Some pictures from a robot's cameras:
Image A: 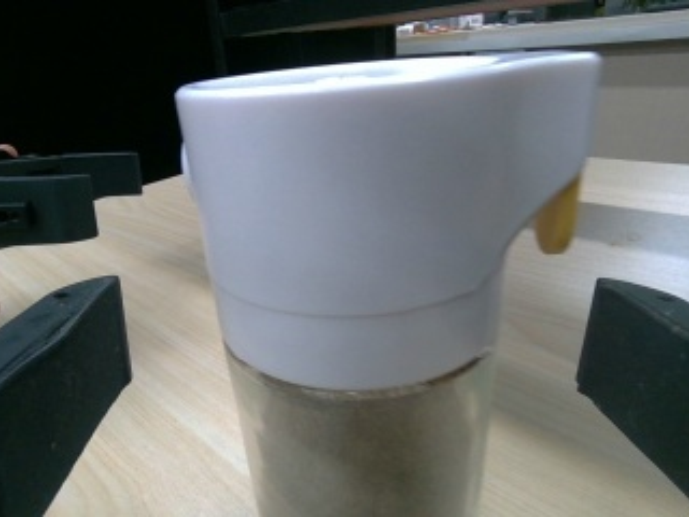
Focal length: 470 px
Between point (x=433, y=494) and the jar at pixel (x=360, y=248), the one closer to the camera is the jar at pixel (x=360, y=248).
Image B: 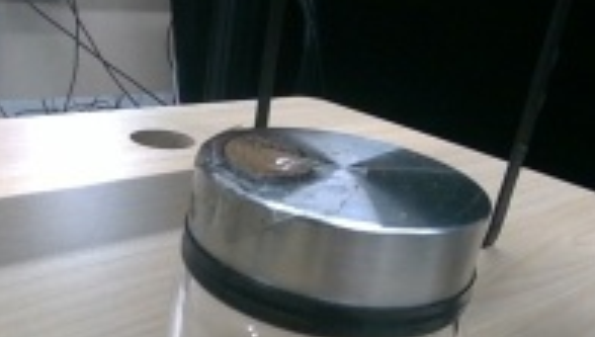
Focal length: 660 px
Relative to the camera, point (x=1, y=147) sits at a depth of 50.3 cm.
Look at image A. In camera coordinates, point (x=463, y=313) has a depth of 9.0 cm.
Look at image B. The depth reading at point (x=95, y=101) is 178.6 cm.
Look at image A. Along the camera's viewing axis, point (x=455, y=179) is 7.3 cm out.
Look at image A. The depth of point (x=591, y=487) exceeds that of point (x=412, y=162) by 11.2 cm.
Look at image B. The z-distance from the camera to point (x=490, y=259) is 43.9 cm.
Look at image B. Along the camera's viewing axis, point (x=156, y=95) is 192.9 cm out.
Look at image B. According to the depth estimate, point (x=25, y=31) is 160.3 cm from the camera.
